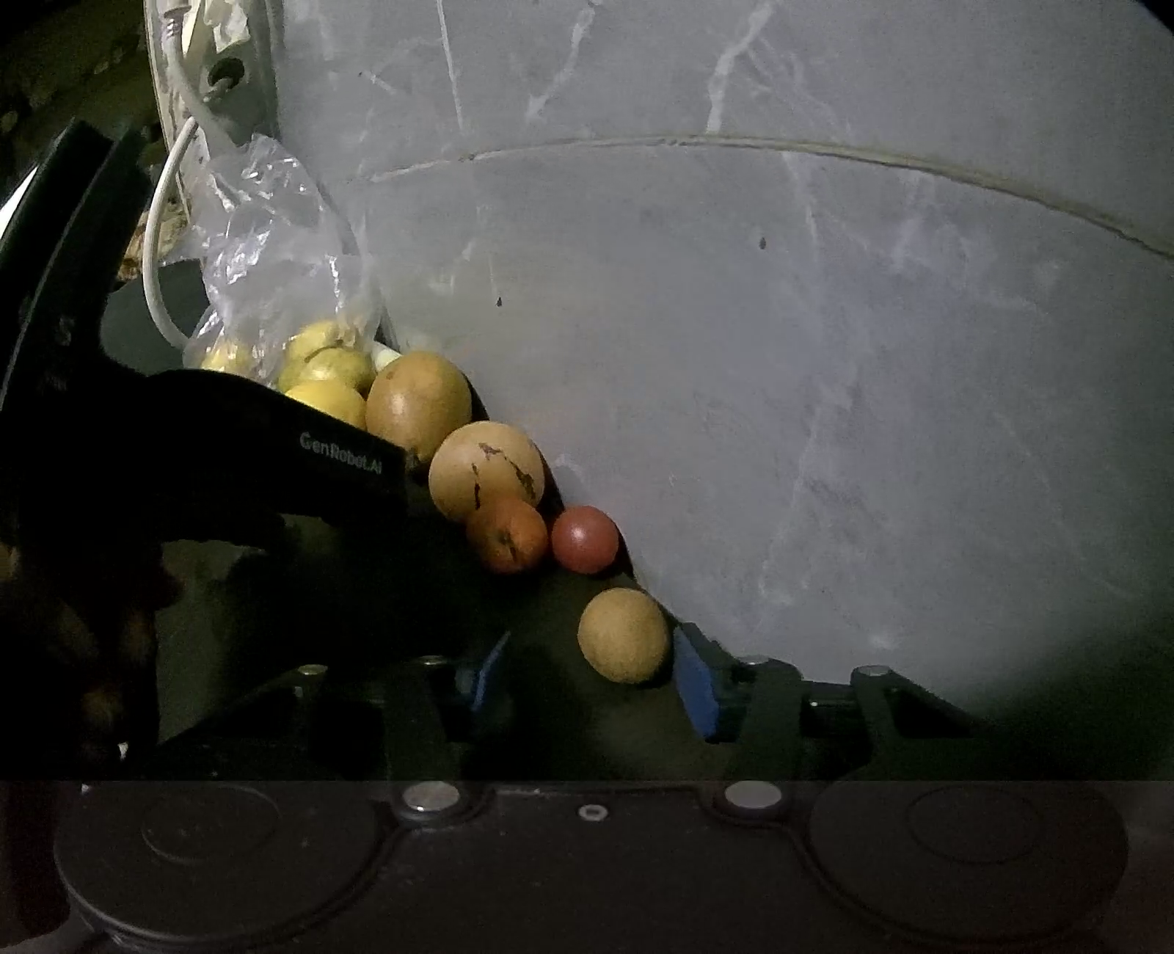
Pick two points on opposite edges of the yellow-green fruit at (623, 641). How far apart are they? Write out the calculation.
Actual size ~ 2.8 cm
Endpoints: (623, 588), (623, 682)
Apparent size = 682 - 588 = 94 px
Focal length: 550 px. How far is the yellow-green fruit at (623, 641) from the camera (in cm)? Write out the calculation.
Depth = focal length * actual size / apparent size = 550 * 2.8 / 94 = 16.4 cm
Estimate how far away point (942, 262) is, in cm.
6.1
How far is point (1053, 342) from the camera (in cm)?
5.2
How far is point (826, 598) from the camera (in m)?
0.12
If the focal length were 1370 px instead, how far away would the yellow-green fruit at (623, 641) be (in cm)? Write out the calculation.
Depth = focal length * actual size / apparent size = 1370 * 2.8 / 94 = 40.8 cm
